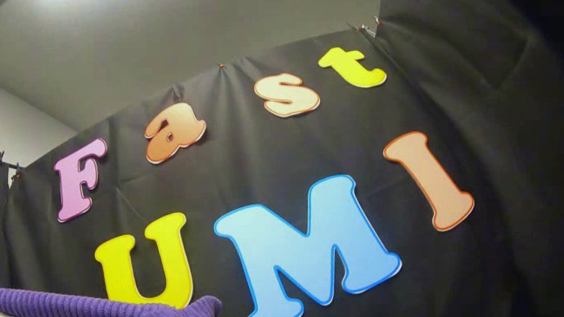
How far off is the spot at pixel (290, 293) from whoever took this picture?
45.5 cm
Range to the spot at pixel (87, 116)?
213.8 cm
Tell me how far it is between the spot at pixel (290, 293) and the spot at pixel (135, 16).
215.5 cm
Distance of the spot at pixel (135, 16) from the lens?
151.8 cm
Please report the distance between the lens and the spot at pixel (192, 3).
162.0 cm
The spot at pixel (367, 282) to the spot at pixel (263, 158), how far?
41.6 cm
